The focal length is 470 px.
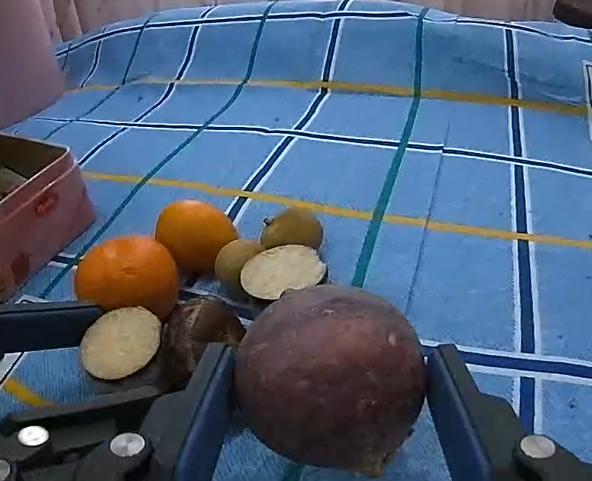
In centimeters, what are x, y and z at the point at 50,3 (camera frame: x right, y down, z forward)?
(-57.4, -53.5, 86.9)

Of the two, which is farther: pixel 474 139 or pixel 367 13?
pixel 367 13

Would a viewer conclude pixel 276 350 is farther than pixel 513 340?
No

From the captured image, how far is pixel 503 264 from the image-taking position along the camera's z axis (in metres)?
0.200

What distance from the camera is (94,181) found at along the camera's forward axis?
0.308m

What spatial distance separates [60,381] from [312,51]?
0.329 metres

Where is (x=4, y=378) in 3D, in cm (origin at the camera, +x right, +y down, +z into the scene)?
(-13.5, 6.3, 17.8)

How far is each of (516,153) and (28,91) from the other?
0.495m

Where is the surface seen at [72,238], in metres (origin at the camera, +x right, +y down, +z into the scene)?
(-0.133, -0.001, 0.257)

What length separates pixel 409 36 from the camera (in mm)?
355

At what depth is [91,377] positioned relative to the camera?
0.492 feet

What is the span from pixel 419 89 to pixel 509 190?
0.459 ft

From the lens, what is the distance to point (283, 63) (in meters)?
0.397

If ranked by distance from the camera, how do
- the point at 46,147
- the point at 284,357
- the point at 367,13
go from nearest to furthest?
the point at 284,357 < the point at 46,147 < the point at 367,13

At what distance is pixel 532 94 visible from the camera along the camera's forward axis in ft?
1.020

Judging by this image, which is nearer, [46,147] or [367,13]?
[46,147]

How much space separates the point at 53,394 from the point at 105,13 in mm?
1072

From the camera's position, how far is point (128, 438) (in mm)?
79

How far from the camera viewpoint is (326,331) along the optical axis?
4.05 inches

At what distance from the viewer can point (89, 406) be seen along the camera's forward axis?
116 millimetres

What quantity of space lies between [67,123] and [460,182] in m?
0.355

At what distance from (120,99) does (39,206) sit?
241 mm

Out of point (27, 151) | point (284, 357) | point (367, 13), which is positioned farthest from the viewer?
point (367, 13)
